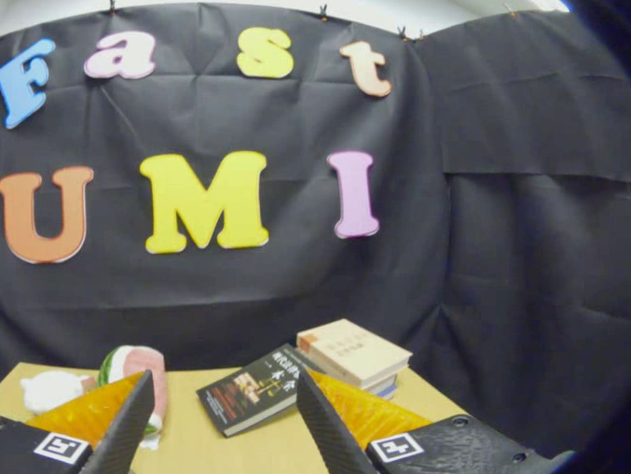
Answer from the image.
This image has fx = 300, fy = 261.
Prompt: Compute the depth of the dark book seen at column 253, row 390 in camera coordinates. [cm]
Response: Its depth is about 55.1 cm.

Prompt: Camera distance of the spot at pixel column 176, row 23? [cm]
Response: I'd estimate 65.9 cm.

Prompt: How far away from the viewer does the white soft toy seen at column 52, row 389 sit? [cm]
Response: Somewhere near 34.7 cm.

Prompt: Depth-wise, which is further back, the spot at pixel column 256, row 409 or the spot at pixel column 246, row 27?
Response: The spot at pixel column 246, row 27 is more distant.

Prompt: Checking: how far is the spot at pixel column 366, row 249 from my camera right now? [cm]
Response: 99.5 cm or so.

